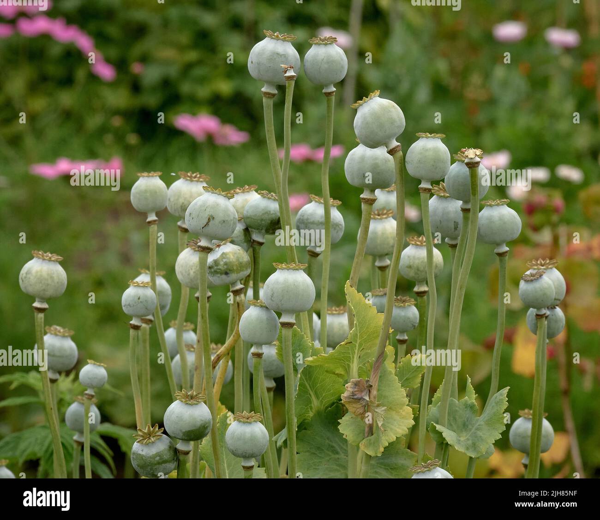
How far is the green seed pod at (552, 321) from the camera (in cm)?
273.1
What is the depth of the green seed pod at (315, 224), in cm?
269.1
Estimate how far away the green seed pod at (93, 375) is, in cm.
274.9
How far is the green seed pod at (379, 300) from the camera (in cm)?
273.0
